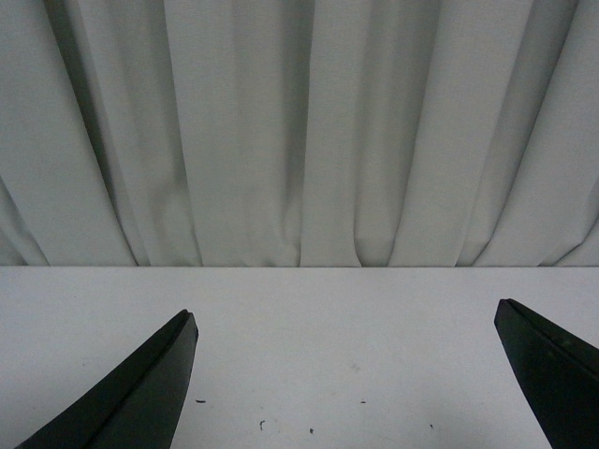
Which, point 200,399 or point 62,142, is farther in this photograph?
point 62,142

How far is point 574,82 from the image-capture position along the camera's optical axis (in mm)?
376

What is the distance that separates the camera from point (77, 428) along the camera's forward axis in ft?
0.201

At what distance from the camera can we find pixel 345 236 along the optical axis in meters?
0.497

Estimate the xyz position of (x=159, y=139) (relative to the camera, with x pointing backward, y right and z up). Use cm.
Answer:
(-43.3, -16.3, 10.4)

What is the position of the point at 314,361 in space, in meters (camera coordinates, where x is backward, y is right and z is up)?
(-0.402, 0.015, -0.143)

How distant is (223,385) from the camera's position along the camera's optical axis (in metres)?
0.377

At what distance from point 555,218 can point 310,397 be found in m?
0.382

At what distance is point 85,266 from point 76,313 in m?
0.100

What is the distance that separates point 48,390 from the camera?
37.6 cm

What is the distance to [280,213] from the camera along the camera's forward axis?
18.93 inches

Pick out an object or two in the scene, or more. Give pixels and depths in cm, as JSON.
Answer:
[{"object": "bare table", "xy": [300, 346], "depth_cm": 42.0}]

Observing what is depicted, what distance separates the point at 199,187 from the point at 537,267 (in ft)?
1.592

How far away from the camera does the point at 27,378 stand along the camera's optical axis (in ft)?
1.275

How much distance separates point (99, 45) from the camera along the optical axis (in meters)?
0.362

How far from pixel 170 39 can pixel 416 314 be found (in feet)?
1.340

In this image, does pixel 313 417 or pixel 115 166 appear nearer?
pixel 313 417

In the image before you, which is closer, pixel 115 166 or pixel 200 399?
pixel 200 399
